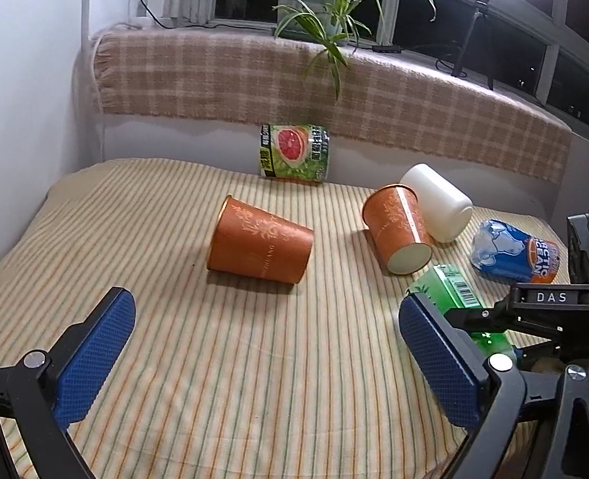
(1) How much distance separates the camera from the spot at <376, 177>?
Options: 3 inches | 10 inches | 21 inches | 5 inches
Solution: 21 inches
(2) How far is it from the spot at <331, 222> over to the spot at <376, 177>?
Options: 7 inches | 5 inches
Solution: 7 inches
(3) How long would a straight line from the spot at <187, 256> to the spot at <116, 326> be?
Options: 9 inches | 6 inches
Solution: 9 inches
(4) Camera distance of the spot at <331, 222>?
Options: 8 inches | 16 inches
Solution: 16 inches
